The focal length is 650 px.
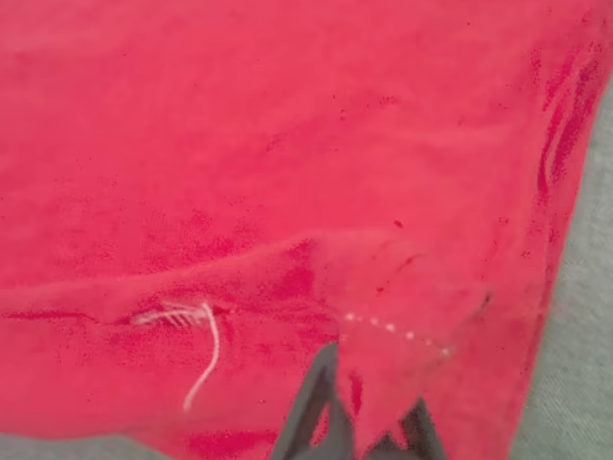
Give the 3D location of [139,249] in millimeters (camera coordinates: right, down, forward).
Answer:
(-49, 6, 198)

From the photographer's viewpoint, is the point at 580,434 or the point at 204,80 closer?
the point at 580,434

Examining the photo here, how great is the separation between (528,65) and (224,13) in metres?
0.115

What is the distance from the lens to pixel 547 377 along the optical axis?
165mm

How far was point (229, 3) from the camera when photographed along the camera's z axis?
0.834 feet

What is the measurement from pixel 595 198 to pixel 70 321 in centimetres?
15.3

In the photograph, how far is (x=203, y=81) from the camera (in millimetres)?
234

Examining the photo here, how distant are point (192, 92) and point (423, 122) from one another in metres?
0.082

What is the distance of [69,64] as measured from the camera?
252mm

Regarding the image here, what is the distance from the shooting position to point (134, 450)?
0.575 feet

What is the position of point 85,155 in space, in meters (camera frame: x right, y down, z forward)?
(-0.074, -0.025, 0.225)

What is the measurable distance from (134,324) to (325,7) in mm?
138

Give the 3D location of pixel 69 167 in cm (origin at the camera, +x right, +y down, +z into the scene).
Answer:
(-7.9, -2.0, 22.4)

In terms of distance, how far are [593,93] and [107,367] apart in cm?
16.6

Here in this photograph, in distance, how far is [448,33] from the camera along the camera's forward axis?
0.223m

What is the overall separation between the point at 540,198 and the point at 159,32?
155 millimetres

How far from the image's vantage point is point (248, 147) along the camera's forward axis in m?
0.213

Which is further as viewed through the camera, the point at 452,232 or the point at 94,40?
the point at 94,40

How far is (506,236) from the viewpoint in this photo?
17.4 centimetres

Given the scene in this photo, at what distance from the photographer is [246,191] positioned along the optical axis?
0.204m
